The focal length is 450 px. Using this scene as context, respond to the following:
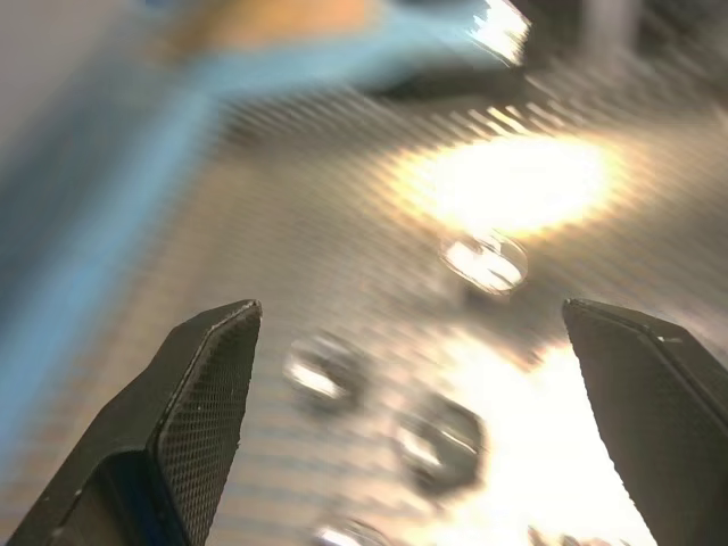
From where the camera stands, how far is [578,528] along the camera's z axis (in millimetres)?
186

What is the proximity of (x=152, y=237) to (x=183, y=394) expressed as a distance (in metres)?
0.383

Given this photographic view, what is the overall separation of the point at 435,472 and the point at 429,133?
285mm

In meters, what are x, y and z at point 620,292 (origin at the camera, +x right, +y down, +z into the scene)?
(0.146, 0.009, 0.251)

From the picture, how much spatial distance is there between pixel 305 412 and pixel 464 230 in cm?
16.3

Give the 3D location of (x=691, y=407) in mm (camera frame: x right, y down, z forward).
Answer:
(48, 19, 64)

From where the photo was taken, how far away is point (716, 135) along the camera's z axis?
0.302 meters

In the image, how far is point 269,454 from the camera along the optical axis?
247 millimetres

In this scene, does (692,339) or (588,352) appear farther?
(588,352)

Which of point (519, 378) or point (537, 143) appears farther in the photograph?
point (537, 143)

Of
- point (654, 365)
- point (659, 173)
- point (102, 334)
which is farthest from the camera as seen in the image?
point (102, 334)

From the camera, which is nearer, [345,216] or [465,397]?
[465,397]

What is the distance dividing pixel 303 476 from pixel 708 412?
0.209m

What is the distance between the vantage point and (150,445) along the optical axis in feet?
0.192

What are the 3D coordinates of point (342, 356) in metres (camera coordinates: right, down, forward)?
(-0.012, 0.048, 0.273)

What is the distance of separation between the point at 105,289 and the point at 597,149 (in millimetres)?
410

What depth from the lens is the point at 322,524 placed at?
0.709 feet

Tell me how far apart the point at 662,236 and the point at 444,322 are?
143 mm

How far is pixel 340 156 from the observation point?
41.0 centimetres

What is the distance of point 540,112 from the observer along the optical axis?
0.365 m

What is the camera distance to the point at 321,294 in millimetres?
311

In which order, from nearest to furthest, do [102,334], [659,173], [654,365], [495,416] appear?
1. [654,365]
2. [495,416]
3. [659,173]
4. [102,334]

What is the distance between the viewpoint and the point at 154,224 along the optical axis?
420mm
